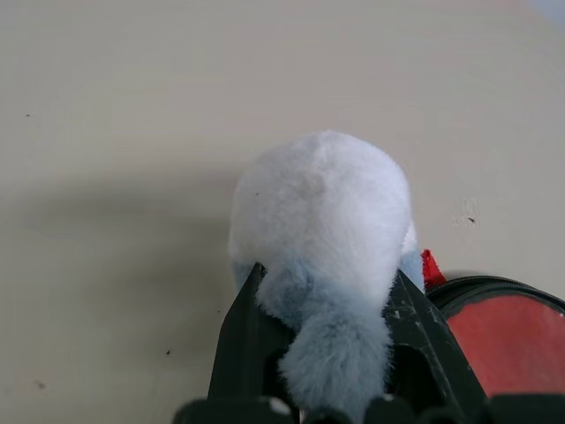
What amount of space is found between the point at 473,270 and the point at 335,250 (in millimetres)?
178

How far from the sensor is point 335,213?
0.069 meters

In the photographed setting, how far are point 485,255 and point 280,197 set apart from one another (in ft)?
0.622

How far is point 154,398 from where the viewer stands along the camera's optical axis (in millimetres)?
129

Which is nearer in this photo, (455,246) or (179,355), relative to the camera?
(179,355)

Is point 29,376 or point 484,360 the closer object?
point 29,376

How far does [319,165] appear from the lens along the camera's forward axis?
0.077 m

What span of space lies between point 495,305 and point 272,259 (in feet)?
0.559

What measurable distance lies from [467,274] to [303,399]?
182 mm

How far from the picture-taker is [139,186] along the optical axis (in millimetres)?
167

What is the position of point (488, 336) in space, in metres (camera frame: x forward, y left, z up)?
(0.178, -0.108, -0.064)

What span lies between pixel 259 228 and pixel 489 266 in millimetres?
190

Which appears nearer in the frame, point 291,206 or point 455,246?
point 291,206

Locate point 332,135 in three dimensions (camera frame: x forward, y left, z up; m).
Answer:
(0.087, -0.013, 0.019)

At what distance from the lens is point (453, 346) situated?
0.062 meters

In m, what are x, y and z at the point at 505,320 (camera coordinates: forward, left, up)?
(0.186, -0.121, -0.058)

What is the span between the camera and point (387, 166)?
0.271 feet

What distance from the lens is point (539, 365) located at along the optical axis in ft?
0.586

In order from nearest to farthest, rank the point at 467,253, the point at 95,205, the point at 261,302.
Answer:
1. the point at 261,302
2. the point at 95,205
3. the point at 467,253

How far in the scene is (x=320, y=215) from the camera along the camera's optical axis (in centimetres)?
6.9

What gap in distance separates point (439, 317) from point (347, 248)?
2.3 cm

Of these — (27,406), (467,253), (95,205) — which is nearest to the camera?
(27,406)

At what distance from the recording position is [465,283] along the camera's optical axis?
0.196 m
